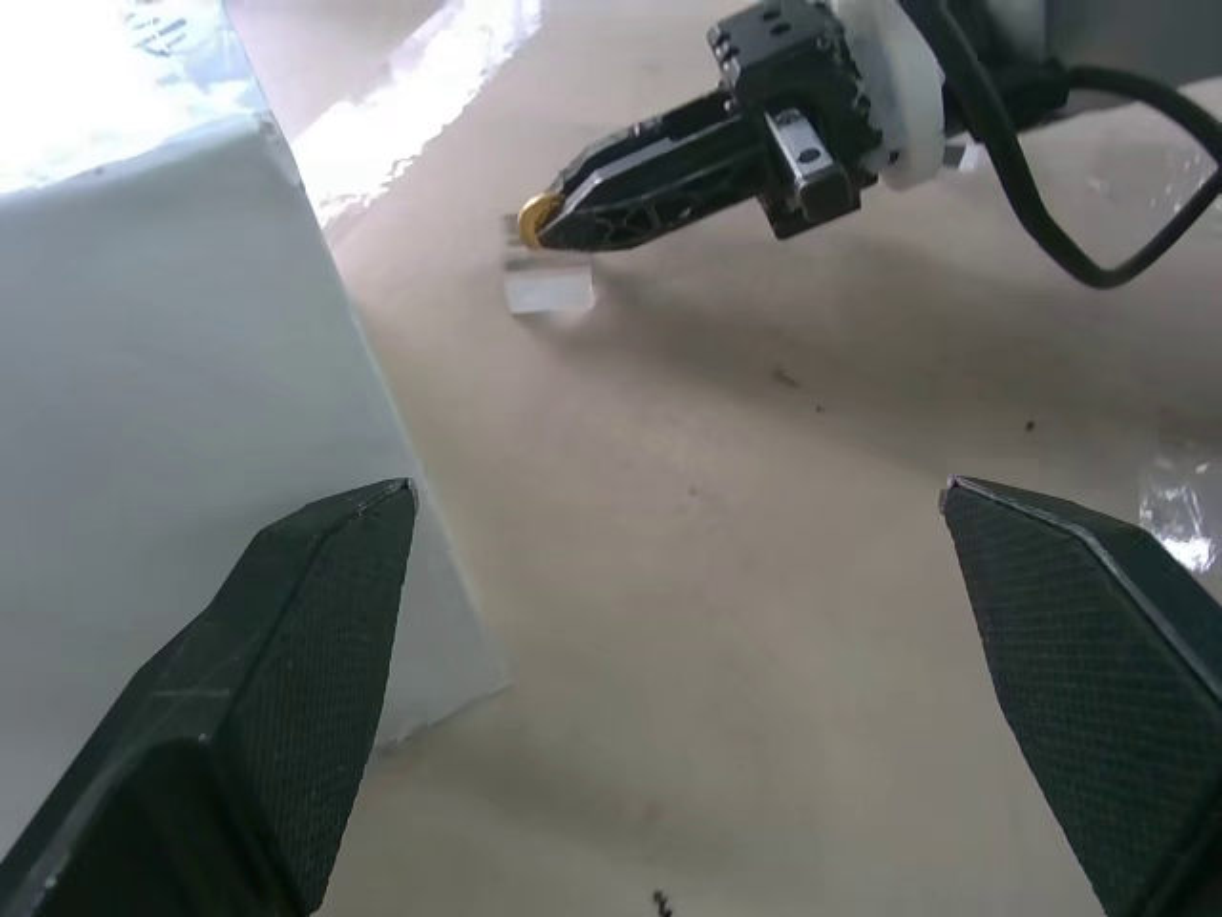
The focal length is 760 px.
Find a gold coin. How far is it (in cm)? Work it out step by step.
Position in the image: (531, 214)
Endpoints: (524, 244), (546, 193)
Size in pixels = √((546 − 524)² + (244 − 193)²) = 56 px
Real size ≈ 1.9 cm
Distance from the camera = focal length × real size / size in pixels = 760 × 1.9 / 56 = 25.8 cm
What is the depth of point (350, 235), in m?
0.277
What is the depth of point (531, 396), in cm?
22.7
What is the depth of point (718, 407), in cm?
22.2
